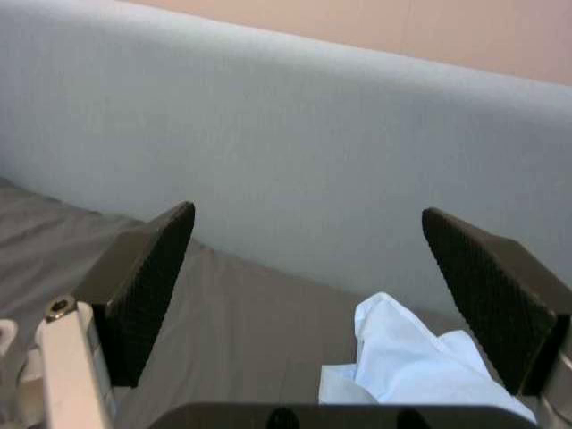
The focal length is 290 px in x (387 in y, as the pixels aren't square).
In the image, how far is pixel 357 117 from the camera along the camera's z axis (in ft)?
1.498

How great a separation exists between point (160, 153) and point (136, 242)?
53.7cm

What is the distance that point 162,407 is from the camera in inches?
14.21

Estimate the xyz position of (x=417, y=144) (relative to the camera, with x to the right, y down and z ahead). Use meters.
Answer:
(0.207, -0.082, 0.444)

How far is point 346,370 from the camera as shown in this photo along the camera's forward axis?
1.326ft

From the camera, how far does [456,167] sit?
0.438 meters

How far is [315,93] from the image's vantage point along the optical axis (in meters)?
0.465

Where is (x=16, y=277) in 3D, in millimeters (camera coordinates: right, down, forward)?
(-437, 75, 478)

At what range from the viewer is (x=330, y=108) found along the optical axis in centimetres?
46.5

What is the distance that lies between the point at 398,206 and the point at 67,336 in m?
0.481

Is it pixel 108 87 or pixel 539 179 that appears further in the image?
pixel 108 87

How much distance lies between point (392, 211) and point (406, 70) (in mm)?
167

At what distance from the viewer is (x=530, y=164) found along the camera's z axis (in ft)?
1.339

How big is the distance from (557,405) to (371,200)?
43.5 centimetres

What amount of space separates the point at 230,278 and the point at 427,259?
0.349 metres

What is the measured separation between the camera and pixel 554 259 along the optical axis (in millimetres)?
440

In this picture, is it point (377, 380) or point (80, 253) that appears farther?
point (80, 253)

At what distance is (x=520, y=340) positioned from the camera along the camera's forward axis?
3.00 inches

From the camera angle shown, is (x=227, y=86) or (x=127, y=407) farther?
(x=227, y=86)

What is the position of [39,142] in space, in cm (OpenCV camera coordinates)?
(-55.8, -12.7, 66.8)

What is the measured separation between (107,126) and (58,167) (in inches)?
7.34
